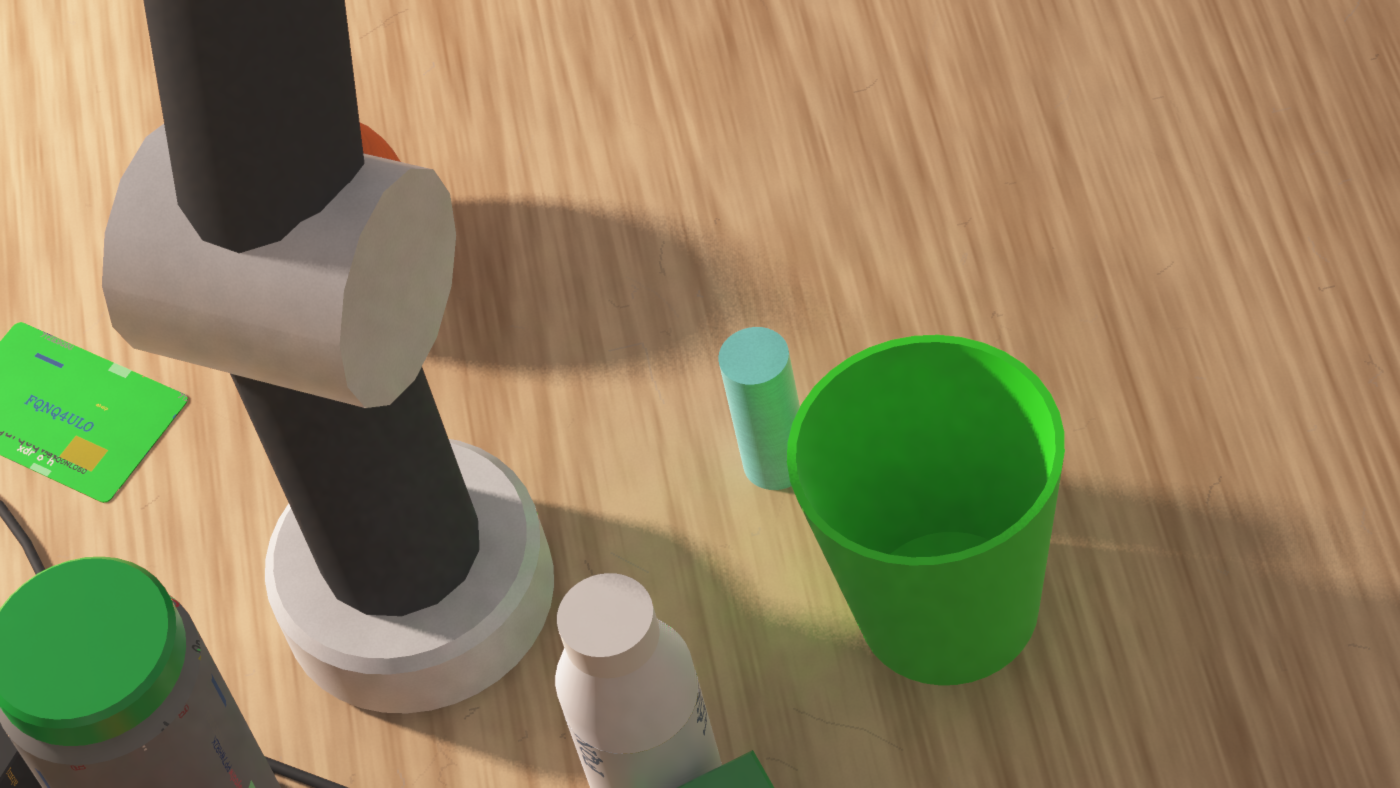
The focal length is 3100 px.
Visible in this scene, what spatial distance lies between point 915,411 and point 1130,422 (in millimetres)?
105

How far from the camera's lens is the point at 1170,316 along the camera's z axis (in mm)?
1133

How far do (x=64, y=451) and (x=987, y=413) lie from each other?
1.187 feet

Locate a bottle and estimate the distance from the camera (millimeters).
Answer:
[630, 689], 959 millimeters

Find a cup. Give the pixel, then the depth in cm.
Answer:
(933, 489), 107.2 cm

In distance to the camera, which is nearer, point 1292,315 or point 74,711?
point 74,711

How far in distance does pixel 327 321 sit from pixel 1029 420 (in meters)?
0.247

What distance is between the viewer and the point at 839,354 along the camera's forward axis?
1145 millimetres

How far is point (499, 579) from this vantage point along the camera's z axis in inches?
41.98

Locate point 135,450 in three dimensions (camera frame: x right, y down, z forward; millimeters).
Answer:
(-212, 21, 1164)

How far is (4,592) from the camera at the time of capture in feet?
3.727

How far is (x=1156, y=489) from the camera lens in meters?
1.091

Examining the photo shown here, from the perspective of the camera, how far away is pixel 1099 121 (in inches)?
46.89

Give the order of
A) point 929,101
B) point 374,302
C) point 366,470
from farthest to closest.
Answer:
point 929,101
point 366,470
point 374,302

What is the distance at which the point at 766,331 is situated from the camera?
3.520ft

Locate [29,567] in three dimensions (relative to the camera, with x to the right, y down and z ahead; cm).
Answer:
(-24.7, 6.4, 114.1)

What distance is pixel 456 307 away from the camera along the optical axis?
1.183 metres

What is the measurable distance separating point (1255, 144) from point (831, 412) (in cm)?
24.6

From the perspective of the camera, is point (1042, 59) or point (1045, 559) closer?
point (1045, 559)
